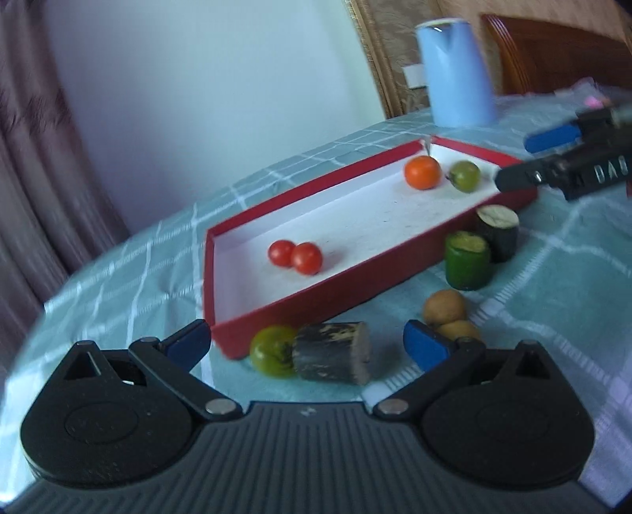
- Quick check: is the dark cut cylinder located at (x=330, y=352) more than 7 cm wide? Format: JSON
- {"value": false}
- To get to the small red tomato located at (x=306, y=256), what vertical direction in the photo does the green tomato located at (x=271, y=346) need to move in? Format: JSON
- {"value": "up"}
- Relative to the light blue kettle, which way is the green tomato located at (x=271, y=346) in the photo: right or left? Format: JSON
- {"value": "left"}
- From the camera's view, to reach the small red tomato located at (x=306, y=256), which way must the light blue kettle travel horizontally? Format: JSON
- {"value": "left"}
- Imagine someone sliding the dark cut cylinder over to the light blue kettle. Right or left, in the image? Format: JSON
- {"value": "right"}
